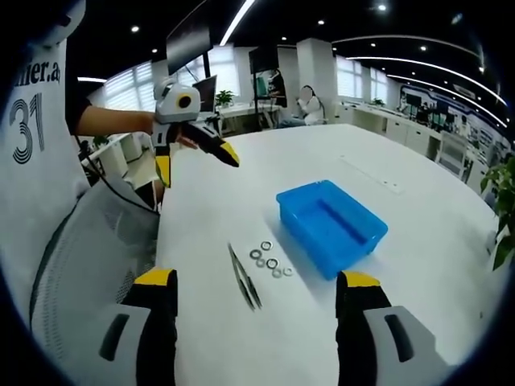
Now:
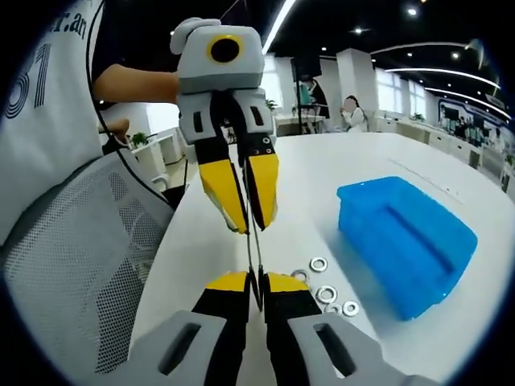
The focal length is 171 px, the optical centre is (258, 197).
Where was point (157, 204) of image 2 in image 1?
[144, 214]
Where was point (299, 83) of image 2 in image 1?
[256, 75]
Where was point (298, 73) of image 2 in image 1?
[255, 66]
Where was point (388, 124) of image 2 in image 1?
[345, 110]
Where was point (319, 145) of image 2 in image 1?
[270, 144]
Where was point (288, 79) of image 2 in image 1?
[246, 70]
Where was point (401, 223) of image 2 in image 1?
[330, 214]
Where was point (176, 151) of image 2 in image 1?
[137, 147]
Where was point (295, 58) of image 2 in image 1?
[254, 50]
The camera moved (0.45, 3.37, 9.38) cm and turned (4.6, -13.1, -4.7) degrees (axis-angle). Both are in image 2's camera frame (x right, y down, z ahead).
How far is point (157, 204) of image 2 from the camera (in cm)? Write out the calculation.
Same point in image 1: (144, 214)
Lens distortion: too large to triangulate
Depth: about 26.4 cm
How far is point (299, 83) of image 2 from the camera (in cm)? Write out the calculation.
Same point in image 1: (256, 75)
Lens distortion: too large to triangulate
Depth: about 166.5 cm
